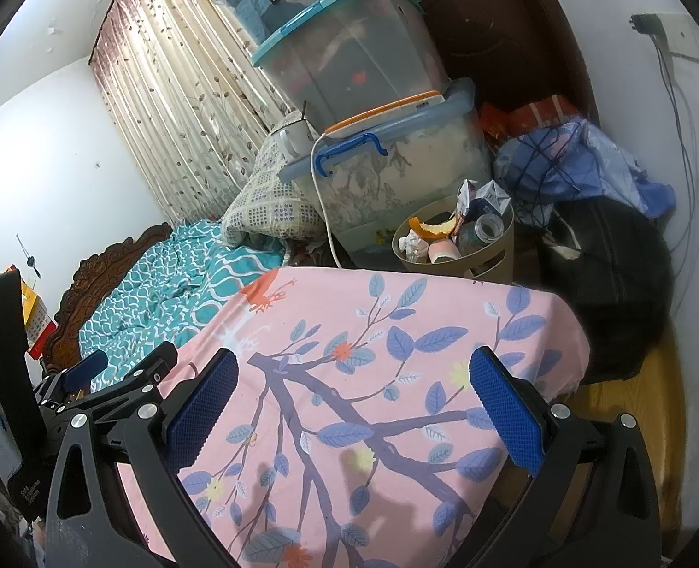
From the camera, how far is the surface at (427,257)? 0.458 m
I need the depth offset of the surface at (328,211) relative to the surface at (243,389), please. 0.311 m
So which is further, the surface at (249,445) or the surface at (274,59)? the surface at (274,59)
